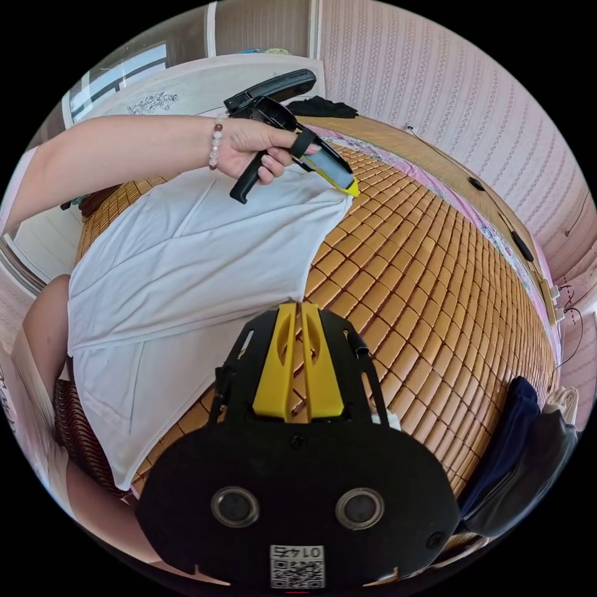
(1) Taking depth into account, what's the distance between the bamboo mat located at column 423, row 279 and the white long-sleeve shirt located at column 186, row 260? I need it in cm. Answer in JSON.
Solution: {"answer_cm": 30.9}
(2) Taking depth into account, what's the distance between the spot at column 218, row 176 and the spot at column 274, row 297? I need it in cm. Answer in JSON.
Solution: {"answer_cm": 31.9}
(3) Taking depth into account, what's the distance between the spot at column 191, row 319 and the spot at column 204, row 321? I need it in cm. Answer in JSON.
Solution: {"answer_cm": 1.7}
